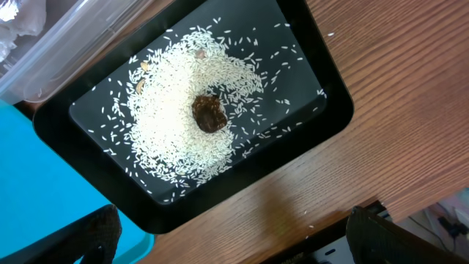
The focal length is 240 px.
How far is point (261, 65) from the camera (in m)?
0.254
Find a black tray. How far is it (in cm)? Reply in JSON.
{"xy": [308, 66], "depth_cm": 25.8}
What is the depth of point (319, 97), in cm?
27.3
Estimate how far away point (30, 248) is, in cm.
6.1
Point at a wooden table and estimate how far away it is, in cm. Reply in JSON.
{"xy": [410, 147], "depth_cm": 31.0}
